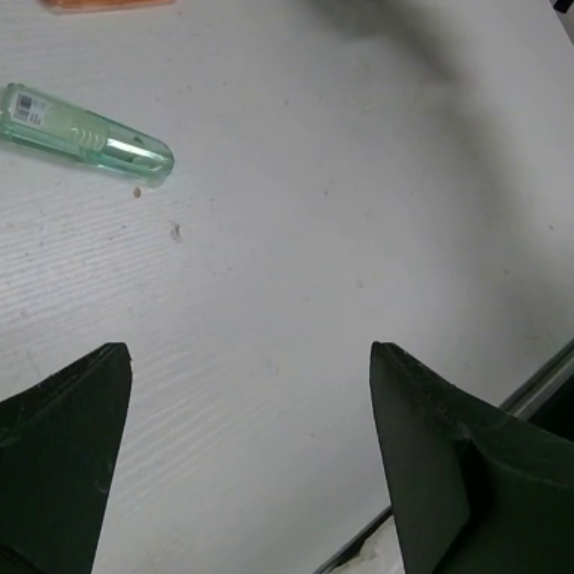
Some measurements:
### How far does the hand need to go straight ahead to be even with the green tube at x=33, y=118?
About 14.4 cm

### Is my end effector aligned on the green tube inside 4.3 cm?
No

